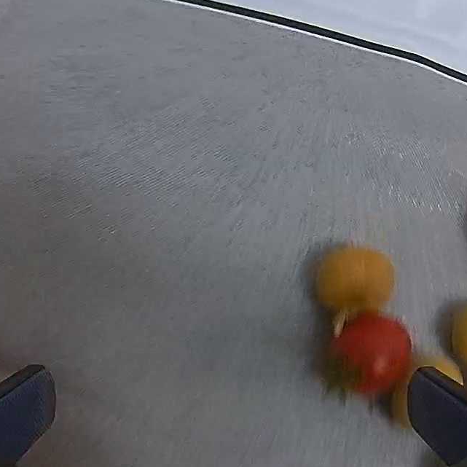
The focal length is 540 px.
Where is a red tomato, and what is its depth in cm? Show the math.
Position in the image: (372, 346)
Endpoints: (358, 393), (383, 314)
Span in pixels = √((383 − 358)² + (393 − 314)²) = 83 px
Real span ≈ 3.0 cm
Distance = focal length × real span ÷ span in pixels = 540 × 3.0 ÷ 83 = 19.5 cm
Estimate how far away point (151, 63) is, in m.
0.245
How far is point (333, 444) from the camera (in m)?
0.193
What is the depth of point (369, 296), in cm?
20.0
